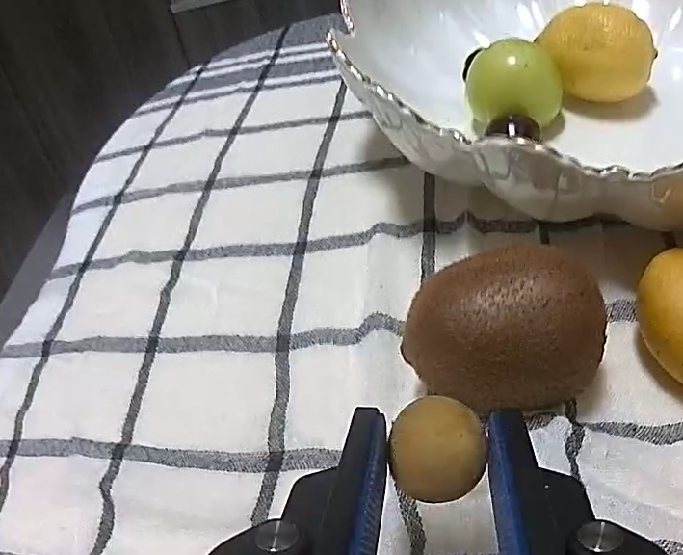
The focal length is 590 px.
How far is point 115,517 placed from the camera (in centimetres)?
19.2

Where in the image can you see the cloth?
(155,294)

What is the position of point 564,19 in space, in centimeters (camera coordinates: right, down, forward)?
(11.1, -13.4, 26.8)

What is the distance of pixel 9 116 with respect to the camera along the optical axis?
3.200ft

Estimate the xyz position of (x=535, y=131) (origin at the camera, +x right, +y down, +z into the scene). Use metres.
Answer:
(0.087, -0.067, 0.255)

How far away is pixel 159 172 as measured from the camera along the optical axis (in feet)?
1.135

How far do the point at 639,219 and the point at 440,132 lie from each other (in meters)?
0.081

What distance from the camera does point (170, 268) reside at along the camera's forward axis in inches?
11.02

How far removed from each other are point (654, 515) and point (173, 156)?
32.0cm

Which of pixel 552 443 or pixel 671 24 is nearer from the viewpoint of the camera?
pixel 552 443

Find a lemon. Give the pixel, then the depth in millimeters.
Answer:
[595,53], 258 millimeters

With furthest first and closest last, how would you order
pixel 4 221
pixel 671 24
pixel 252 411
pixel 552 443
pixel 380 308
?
pixel 4 221 → pixel 671 24 → pixel 380 308 → pixel 252 411 → pixel 552 443

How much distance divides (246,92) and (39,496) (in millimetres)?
292

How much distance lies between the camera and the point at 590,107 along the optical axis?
0.289 meters

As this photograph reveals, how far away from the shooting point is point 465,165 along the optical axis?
0.213 meters

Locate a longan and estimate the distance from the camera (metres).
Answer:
(436, 450), 0.112 metres

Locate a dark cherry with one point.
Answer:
(513, 125)

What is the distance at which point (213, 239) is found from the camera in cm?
28.8

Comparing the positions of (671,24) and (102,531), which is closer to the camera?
(102,531)

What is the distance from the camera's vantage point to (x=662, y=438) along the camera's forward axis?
166 mm

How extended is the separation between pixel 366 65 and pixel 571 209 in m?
0.132
